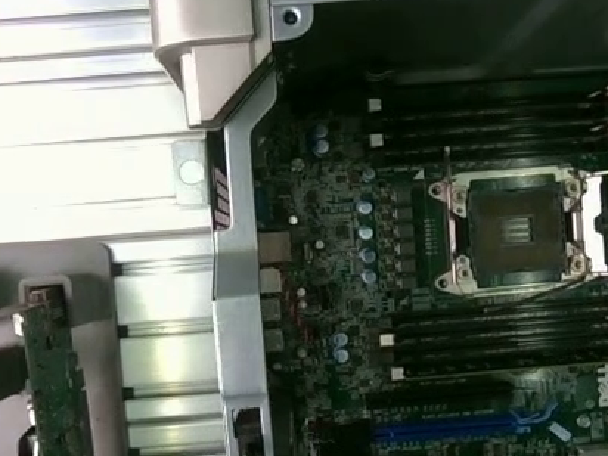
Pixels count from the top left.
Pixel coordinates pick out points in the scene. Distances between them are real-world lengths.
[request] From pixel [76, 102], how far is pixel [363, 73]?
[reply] about 184mm
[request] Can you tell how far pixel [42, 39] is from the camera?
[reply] about 377mm
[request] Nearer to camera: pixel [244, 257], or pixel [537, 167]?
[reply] pixel [244, 257]
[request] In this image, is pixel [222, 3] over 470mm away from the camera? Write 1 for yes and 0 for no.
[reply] 0
